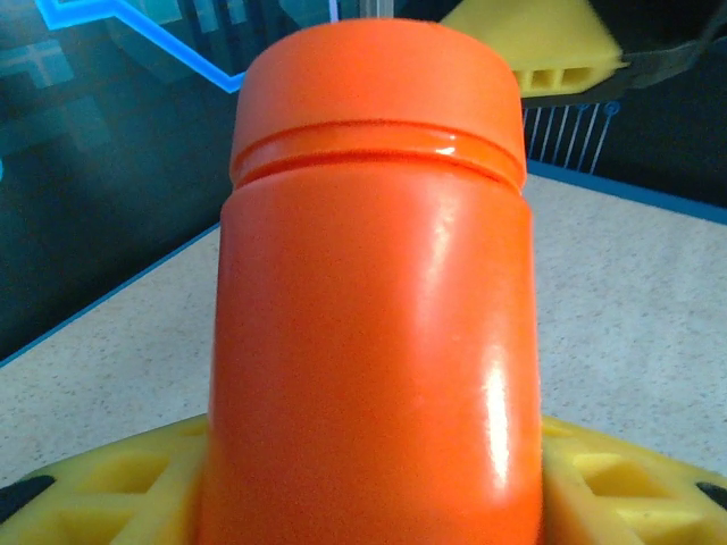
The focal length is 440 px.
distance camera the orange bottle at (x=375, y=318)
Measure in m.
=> about 0.052 m
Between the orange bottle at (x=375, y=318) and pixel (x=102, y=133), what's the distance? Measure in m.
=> about 0.496 m
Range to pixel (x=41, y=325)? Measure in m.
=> about 0.461 m
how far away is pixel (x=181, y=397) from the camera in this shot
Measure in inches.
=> about 15.0 in
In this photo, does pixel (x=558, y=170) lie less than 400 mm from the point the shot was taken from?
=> no
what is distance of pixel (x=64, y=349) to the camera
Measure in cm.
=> about 42.9 cm
